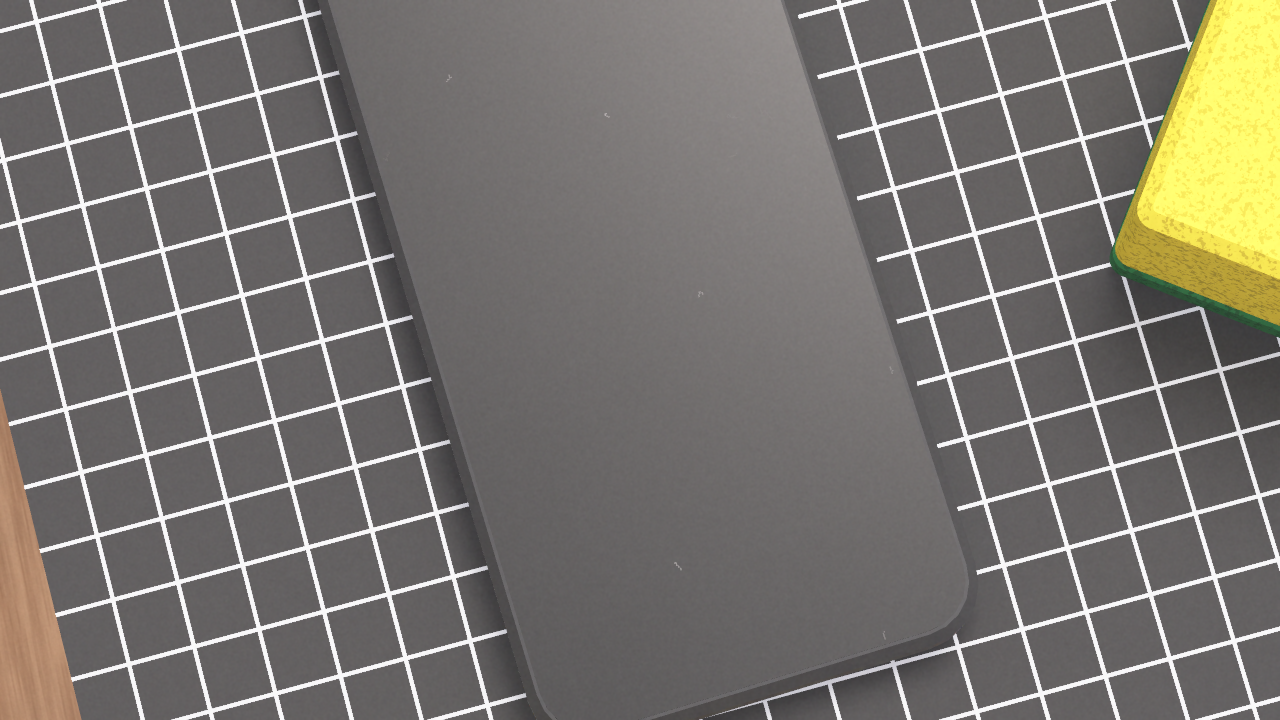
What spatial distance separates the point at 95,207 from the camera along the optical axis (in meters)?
0.58

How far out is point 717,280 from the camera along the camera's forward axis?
1.877 ft

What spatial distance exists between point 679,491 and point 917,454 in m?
0.04

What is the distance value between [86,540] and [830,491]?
110 mm

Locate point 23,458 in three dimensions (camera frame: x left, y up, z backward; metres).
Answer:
(0.092, -0.015, -0.575)

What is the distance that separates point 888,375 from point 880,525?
2.2cm

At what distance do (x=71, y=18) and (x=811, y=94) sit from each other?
113mm

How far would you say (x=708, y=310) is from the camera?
1.874 ft

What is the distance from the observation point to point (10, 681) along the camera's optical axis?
4.606 feet

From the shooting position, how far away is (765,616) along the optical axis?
1.847ft

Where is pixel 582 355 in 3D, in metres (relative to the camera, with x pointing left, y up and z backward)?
(0.008, 0.001, -0.570)

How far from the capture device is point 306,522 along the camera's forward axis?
0.57m

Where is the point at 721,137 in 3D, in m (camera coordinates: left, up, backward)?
(-0.012, 0.033, -0.576)

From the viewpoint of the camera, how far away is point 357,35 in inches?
22.79

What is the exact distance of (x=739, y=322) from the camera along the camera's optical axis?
1.873 feet

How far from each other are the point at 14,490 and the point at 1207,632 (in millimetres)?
902

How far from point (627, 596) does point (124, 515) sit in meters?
0.08

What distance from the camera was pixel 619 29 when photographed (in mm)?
579
